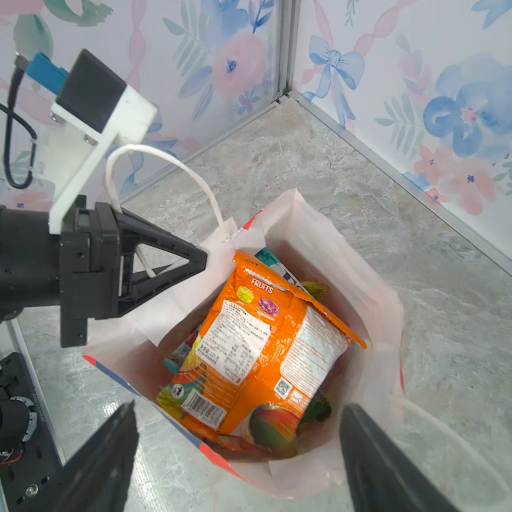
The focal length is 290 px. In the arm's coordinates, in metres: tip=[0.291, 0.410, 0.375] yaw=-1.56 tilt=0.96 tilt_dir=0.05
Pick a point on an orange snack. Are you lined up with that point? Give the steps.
Orange snack: pixel (263, 350)
Going straight down, the gripper lands at: (246, 419)
Gap right in the picture ≈ 0.015 m
Gap up in the picture ≈ 0.048 m
Picture right, in the arm's axes = (cos(yaw), sin(yaw)) = (cos(-1.56), sin(-1.56)) = (0.011, -1.000)
Picture up, in the arm's axes = (-sin(yaw), cos(yaw)) = (1.000, 0.011)
Move = gap right × picture right + gap up × picture up = 0.015 × (0.011, -1.000) + 0.048 × (1.000, 0.011) = (0.048, -0.014) m
Target = tip + move = (0.291, 0.410) + (0.048, -0.014) = (0.339, 0.396) m
Length of the move = √(0.048² + (-0.014)²) = 0.050 m
Lined up (within 0.02 m)? 0.050 ≥ 0.02, so no
